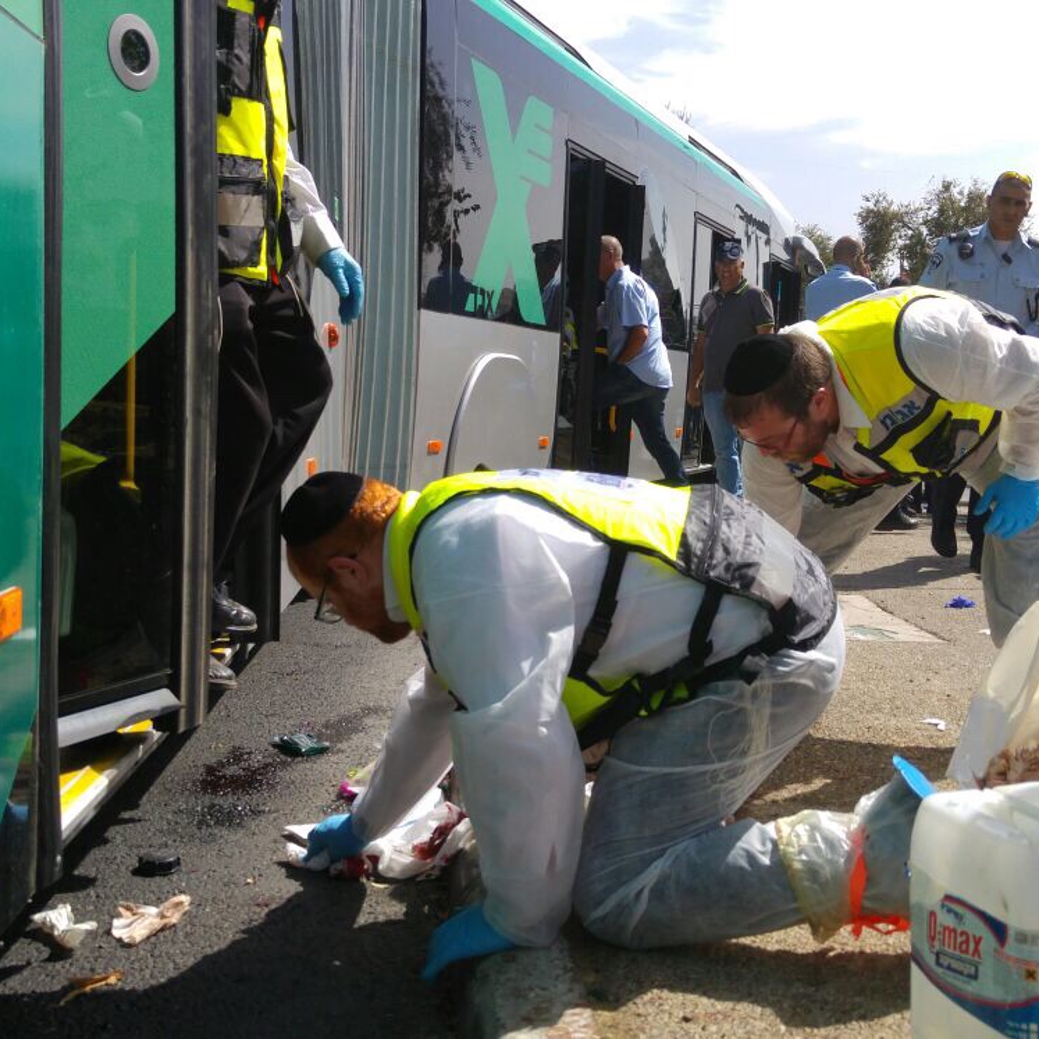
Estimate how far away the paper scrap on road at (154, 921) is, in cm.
279.3
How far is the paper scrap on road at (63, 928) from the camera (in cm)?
270.5
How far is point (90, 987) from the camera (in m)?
2.533
